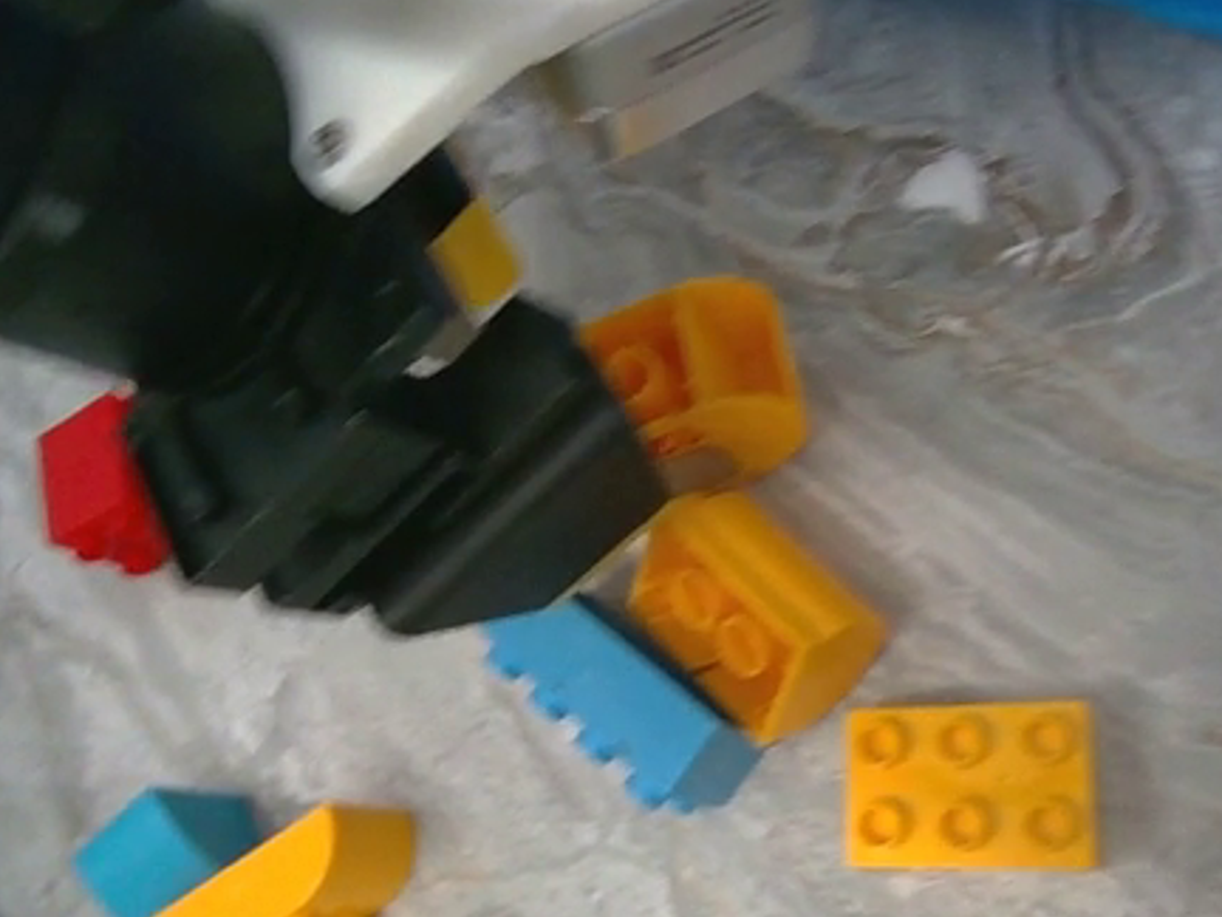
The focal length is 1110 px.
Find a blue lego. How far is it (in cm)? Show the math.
Pixel: (592, 675)
Endpoints: (581, 743), (655, 657)
Apparent span = sqrt((655 - 581)^2 + (743 - 657)^2) = 113 px
Actual span ≈ 2.5 cm
Distance = focal length * actual span / apparent span = 1110 * 2.5 / 113 = 24.6 cm
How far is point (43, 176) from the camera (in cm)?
12.4
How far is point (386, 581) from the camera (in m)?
0.19
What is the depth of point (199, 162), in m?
0.14
